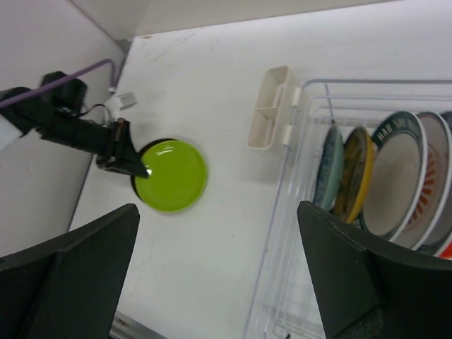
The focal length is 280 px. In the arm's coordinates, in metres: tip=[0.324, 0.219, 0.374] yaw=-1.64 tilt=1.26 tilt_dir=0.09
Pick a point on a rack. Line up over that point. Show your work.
Rack: pixel (283, 310)
Going straight down, the gripper lands at: (320, 251)
Offset right in the picture ≈ -0.068 m
Offset up in the picture ≈ -0.089 m
Picture right, in the arm's axes = (cos(yaw), sin(yaw)) = (cos(-1.64), sin(-1.64)) = (-0.069, -0.998)
Picture up, in the arm's axes = (-sin(yaw), cos(yaw)) = (0.998, -0.069)
Move = offset right · picture right + offset up · picture up = -0.068 · (-0.069, -0.998) + (-0.089) · (0.998, -0.069) = (-0.084, 0.074) m
New position = tip + move = (0.324, 0.219) + (-0.084, 0.074) = (0.240, 0.293) m
Distance to move = √((-0.084)² + 0.074²) = 0.112 m
Lined up before moving (within 0.02 m)? 0.112 ≥ 0.02, so no
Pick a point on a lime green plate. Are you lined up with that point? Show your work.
Lime green plate: pixel (174, 185)
Going straight down, the gripper lands at: (320, 251)
Offset right in the picture ≈ -0.272 m
Offset up in the picture ≈ 0.142 m
Picture right, in the arm's axes = (cos(yaw), sin(yaw)) = (cos(-1.64), sin(-1.64)) = (-0.069, -0.998)
Picture up, in the arm's axes = (-sin(yaw), cos(yaw)) = (0.998, -0.069)
Move = offset right · picture right + offset up · picture up = -0.272 · (-0.069, -0.998) + 0.142 · (0.998, -0.069) = (0.160, 0.262) m
New position = tip + move = (0.324, 0.219) + (0.160, 0.262) = (0.484, 0.481) m
Distance to move = √(0.160² + 0.262²) = 0.307 m
Lined up (within 0.02 m)? 0.307 ≥ 0.02, so no
